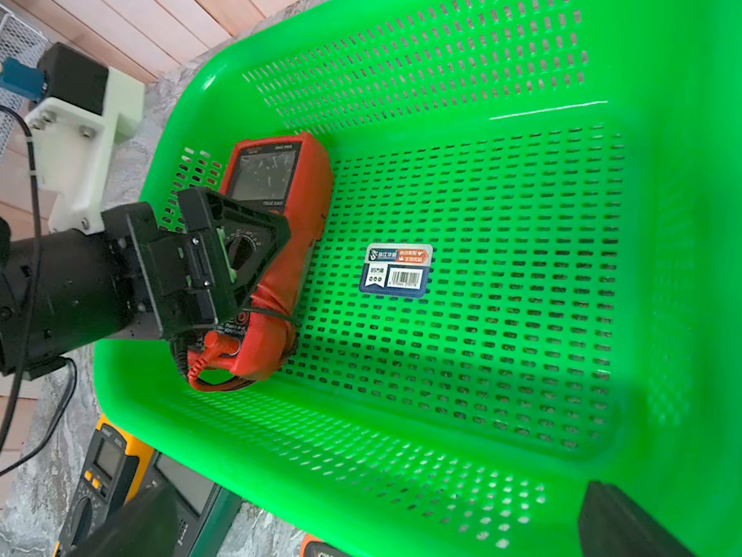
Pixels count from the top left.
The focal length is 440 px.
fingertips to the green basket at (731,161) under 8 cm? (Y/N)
N

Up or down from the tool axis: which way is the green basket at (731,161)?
up

